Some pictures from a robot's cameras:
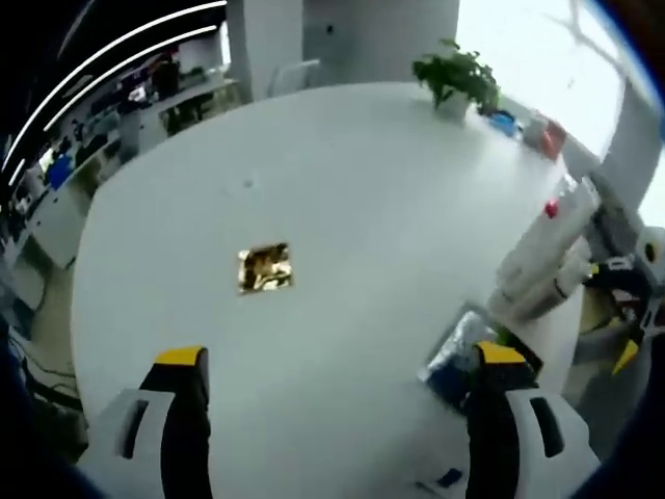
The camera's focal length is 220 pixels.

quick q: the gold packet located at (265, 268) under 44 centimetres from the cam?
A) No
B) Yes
B
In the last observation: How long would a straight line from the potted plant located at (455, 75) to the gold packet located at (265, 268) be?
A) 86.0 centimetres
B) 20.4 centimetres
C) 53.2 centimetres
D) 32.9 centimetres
A
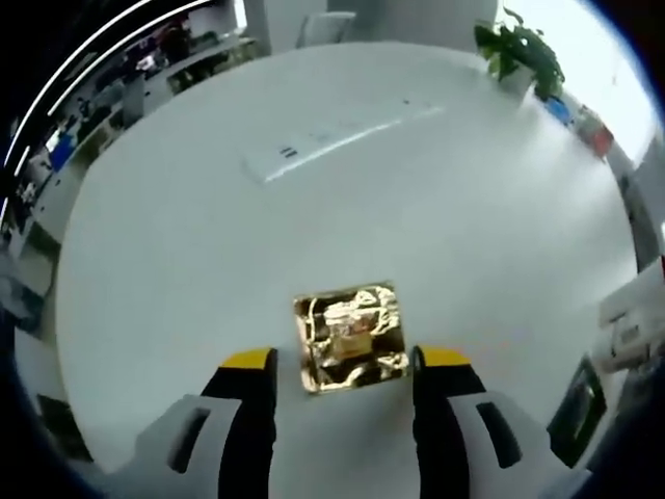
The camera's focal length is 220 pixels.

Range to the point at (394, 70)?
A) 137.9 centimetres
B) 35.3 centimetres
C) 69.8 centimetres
B
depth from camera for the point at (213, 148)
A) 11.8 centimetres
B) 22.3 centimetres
B
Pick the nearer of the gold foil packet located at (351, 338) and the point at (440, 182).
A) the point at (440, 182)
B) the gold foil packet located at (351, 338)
B
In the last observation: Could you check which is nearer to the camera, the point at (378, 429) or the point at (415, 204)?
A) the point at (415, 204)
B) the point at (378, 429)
B
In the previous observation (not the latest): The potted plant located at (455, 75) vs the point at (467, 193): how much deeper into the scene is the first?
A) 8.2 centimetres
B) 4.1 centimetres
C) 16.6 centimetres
C
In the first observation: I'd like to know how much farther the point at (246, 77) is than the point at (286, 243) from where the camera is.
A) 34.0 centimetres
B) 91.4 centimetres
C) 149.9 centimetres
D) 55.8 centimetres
C
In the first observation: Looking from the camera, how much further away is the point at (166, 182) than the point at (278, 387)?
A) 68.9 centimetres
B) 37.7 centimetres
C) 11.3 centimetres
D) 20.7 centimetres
D
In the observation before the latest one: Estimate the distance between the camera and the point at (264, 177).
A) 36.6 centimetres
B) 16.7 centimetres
A
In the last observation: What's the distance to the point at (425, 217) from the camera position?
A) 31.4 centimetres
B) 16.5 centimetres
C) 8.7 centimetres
B
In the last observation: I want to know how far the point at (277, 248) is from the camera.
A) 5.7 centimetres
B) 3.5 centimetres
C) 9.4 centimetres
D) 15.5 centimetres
D
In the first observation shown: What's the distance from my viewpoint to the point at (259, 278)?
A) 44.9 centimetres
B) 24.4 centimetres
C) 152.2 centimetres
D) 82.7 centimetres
B
